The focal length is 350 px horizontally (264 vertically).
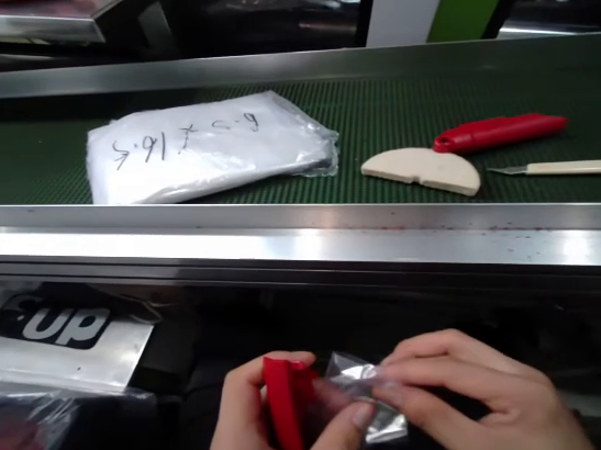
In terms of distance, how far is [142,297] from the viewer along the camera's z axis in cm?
40.5

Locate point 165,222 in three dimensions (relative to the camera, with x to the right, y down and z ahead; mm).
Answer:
(-111, -3, 299)

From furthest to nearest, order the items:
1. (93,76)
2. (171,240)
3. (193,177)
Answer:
1. (93,76)
2. (193,177)
3. (171,240)

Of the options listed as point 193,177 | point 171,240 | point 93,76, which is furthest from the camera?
point 93,76

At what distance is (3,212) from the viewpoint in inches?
12.30

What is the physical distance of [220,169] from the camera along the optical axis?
1.060 ft

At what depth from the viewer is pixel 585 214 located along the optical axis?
0.792 feet

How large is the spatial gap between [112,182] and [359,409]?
0.31 metres

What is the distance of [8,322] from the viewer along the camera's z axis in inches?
20.91

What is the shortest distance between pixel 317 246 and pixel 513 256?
14.2 centimetres

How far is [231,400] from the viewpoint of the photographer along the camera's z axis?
0.18 m

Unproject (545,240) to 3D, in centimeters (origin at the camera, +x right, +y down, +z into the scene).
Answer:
(17.7, 1.5, 24.0)

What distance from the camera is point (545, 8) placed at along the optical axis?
73.7cm

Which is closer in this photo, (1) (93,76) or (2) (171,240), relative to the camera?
(2) (171,240)

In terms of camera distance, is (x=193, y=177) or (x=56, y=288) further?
(x=56, y=288)

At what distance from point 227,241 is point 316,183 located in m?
0.11

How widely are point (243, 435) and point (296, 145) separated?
29.1 cm

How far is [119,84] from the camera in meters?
0.51

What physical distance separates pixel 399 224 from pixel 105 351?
48.3cm

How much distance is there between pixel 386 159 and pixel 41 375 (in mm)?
551

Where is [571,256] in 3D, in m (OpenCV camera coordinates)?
(0.187, 0.029, 0.227)

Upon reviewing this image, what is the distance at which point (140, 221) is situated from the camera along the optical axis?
299 millimetres
